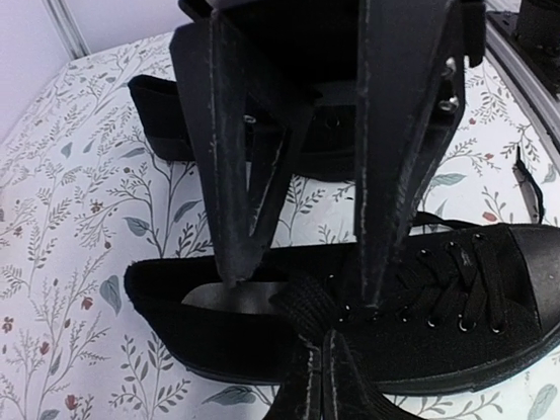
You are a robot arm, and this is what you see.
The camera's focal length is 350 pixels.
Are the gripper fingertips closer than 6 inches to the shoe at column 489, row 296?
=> Yes
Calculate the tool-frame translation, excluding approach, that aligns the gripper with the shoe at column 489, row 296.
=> Right: 3.2 inches / down: 1.2 inches
